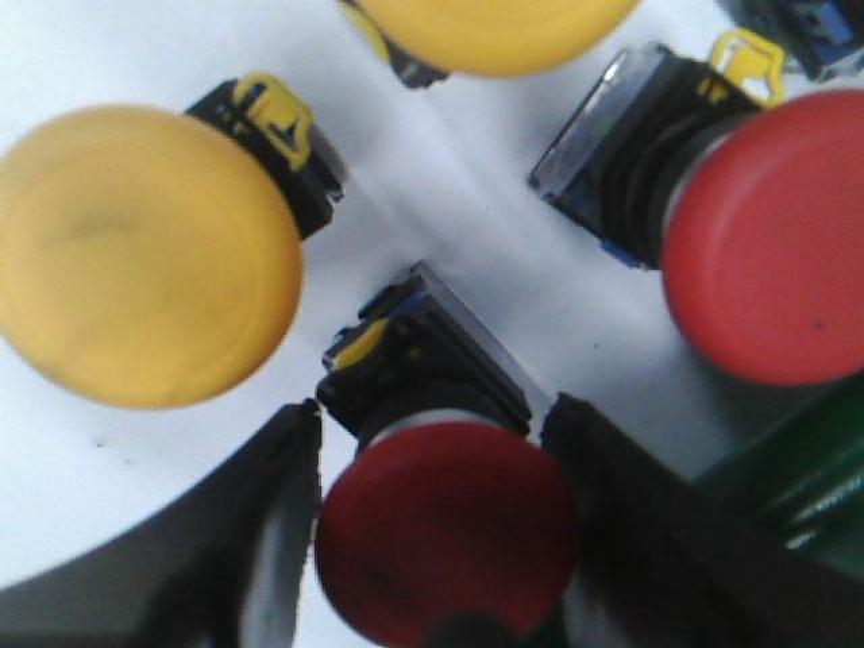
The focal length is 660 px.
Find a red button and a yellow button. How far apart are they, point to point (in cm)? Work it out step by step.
Red button: at (763, 255), depth ≈ 8.2 cm
Yellow button: at (151, 263), depth ≈ 7.9 cm
Offset in the image plane ≈ 7.4 cm
Depth offset = 8.2 - 7.9 = 0.3 cm
Distance = sqrt(offset in the image plane^2 + depth offset^2) = sqrt(7.4^2 + 0.3^2) = 7.4 cm
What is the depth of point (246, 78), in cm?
10.8
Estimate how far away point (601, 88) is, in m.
0.147
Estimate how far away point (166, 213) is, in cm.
7.7
